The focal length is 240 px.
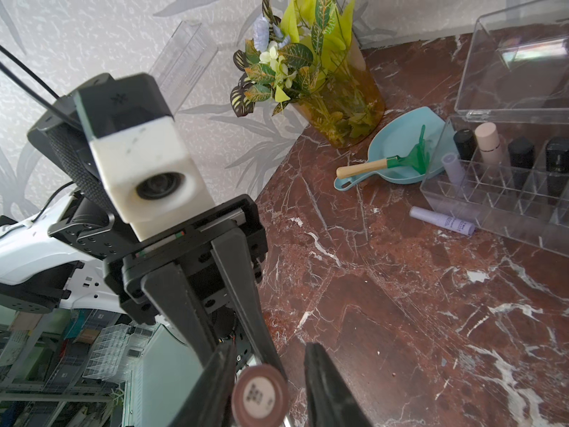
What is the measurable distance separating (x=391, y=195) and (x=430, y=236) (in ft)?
0.32

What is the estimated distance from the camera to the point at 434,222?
365 millimetres

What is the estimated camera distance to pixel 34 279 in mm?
315

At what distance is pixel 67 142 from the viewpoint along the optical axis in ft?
0.51

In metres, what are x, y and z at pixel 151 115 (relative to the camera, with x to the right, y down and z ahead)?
(-0.049, -0.033, 0.085)

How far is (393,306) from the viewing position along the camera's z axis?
1.198ft

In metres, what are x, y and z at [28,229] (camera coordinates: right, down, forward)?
(-0.279, 0.016, 0.242)

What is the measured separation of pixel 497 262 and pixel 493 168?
10.8cm

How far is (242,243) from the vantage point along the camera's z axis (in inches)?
5.77

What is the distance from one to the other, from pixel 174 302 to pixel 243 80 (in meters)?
0.51

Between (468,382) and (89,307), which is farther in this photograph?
(89,307)

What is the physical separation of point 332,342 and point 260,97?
1.538 feet

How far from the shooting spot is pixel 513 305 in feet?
0.94

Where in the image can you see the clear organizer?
[526, 214]

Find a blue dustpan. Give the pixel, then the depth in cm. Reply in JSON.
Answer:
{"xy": [400, 121], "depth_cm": 49.0}

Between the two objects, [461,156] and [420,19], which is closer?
[461,156]

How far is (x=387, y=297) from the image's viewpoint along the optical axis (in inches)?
14.80

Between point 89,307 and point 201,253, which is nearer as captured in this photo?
point 201,253

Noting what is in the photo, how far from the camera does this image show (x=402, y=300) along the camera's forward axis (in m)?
0.36

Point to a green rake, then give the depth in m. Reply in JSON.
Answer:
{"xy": [412, 161], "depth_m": 0.434}
